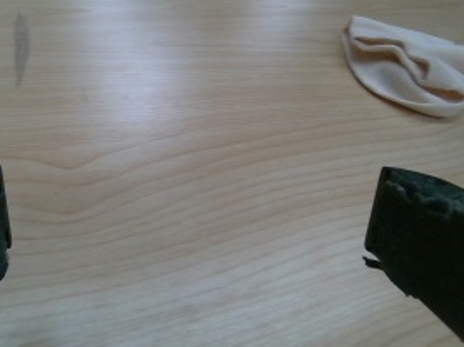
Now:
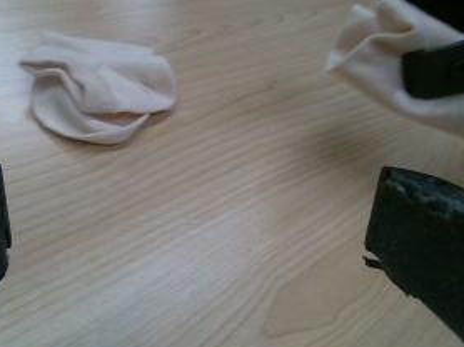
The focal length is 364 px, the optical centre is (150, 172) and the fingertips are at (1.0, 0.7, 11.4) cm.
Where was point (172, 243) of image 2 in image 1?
out of view
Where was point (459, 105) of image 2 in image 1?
out of view
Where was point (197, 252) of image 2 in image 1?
out of view
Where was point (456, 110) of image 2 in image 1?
out of view
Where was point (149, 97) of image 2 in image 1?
out of view
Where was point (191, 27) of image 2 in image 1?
out of view
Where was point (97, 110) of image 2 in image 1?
[435, 85]
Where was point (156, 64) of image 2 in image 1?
out of view
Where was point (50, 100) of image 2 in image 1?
[379, 72]
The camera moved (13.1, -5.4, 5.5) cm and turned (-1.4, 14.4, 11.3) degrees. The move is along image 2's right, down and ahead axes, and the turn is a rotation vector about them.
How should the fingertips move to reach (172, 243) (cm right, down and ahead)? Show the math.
Same point in image 1: out of view, so can't triangulate
Depth by eye ≈ 16.7 cm
Right of the camera = (x - centre x) · depth / focal length = (172 - 150) · 16.7 / 364 = 1.0 cm
Down from the camera = (y - centre y) · depth / focal length = (243 - 172) · 16.7 / 364 = 3.3 cm
Offset = (right, down, depth) - fingertips = (1.0, 3.3, 16.7) - (1.0, 0.7, 11.4) = (0.0, 2.6, 5.3) cm
Between the fingers? no
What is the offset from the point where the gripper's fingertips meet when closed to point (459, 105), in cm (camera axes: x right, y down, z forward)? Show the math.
Same point in image 1: out of view, so can't triangulate
Depth by eye ≈ 18.3 cm
Right of the camera ≈ 15.8 cm
Down from the camera ≈ -3.4 cm
Offset = (right, down, depth) - fingertips = (15.8, -3.4, 18.3) - (1.0, 0.7, 11.4) = (14.8, -4.1, 6.9) cm
Between the fingers? no
